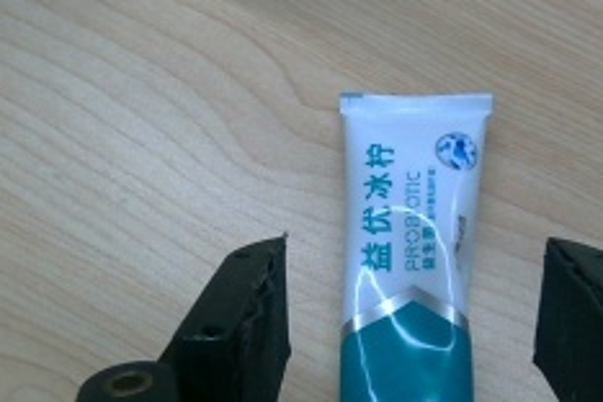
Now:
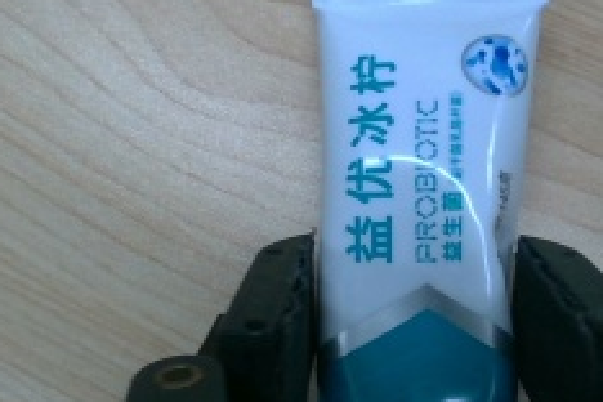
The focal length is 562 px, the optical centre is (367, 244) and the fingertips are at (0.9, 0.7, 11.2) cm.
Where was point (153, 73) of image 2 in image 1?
[232, 152]
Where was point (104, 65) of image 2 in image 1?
[200, 146]
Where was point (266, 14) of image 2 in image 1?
[309, 116]
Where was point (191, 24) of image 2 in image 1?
[259, 122]
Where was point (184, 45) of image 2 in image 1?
[253, 135]
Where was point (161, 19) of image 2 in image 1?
[238, 118]
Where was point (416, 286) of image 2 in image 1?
[406, 286]
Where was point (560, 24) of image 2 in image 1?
[502, 126]
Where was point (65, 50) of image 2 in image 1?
[174, 136]
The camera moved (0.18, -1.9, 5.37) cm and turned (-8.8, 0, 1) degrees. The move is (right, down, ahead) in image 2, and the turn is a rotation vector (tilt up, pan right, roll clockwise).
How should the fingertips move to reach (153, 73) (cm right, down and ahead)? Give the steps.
Same point in image 1: (232, 152)
Lens distortion: small
With the camera's turn undone = (232, 152) rotated by (8.8, 0, -1) degrees = (224, 63)
Parallax in x = 224 - 153 = 71 px
Pixels from centre = 224 - 367 = -143 px
Depth = (focal length × move right - pixels from centre × move ahead) / parallax = (562 × 0.18 - (-143) × 5.37) / 71 = (101.16 - (-767.91)) / 71 = 869.07 / 71 = 12.2 cm
Right of the camera = (x - centre x) × depth / focal length = (153 - 367) × 12.2 / 562 = -4.6 cm
Down from the camera = (y - centre y) × depth / focal length = (73 - 244) × 12.2 / 562 = -3.7 cm
From the fingertips = (right, down, depth) - fingertips = (-4.6, -3.7, 12.2) - (0.9, 0.7, 11.2) = (-5.5, -4.4, 1.0) cm
If I closed now, would that point be between the fingertips? no
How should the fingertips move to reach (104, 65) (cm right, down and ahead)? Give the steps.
Same point in image 1: (200, 146)
Lens distortion: small
With the camera's turn undone = (200, 146) rotated by (8.8, 0, -1) degrees = (191, 57)
Parallax in x = 191 - 104 = 87 px
Pixels from centre = 191 - 367 = -176 px
Depth = (focal length × move right - pixels from centre × move ahead) / parallax = (562 × 0.18 - (-176) × 5.37) / 87 = (101.16 - (-945.12)) / 87 = 1046.28 / 87 = 12.0 cm
Right of the camera = (x - centre x) × depth / focal length = (104 - 367) × 12.0 / 562 = -5.6 cm
Down from the camera = (y - centre y) × depth / focal length = (65 - 244) × 12.0 / 562 = -3.8 cm
From the fingertips = (right, down, depth) - fingertips = (-5.6, -3.8, 12.0) - (0.9, 0.7, 11.2) = (-6.5, -4.5, 0.8) cm
If I closed now, would that point be between the fingertips? no
